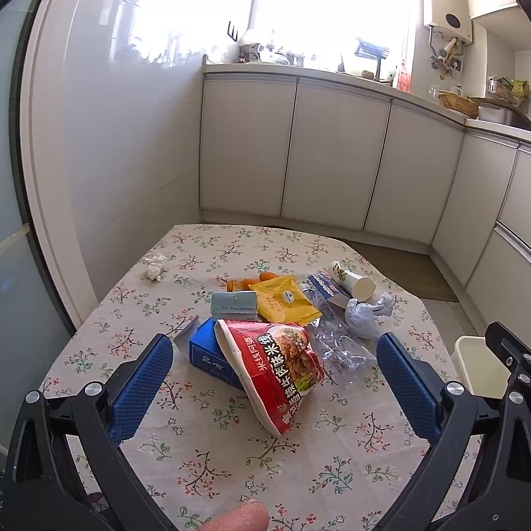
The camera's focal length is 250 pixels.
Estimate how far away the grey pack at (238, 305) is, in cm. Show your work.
Actual size ≈ 5.2 cm
Edges: (210, 305), (256, 305)
Size in the image = 256 - 210 = 46 px
Distance = focal length * actual size / size in the image = 250 * 5.2 / 46 = 28.3 cm
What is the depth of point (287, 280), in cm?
40.2
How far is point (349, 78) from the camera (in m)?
0.772
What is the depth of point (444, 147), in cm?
87.0
